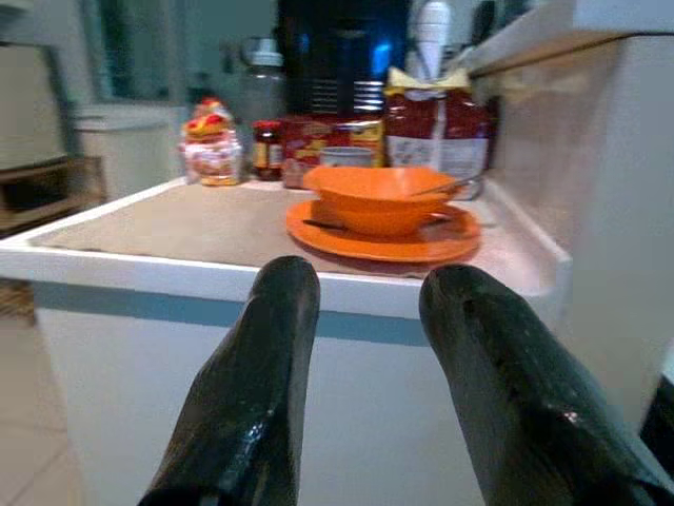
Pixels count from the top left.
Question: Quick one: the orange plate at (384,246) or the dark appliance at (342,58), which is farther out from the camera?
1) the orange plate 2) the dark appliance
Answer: 2) the dark appliance

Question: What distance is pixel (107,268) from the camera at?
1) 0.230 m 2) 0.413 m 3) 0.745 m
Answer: 2) 0.413 m

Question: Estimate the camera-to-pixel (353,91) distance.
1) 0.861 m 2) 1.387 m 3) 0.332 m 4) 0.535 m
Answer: 1) 0.861 m

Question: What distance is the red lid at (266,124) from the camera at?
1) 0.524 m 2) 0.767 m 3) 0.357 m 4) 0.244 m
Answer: 2) 0.767 m

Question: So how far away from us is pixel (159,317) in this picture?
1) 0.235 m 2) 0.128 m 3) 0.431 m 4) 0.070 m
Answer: 3) 0.431 m

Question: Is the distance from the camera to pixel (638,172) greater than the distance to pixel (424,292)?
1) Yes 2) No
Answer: 1) Yes

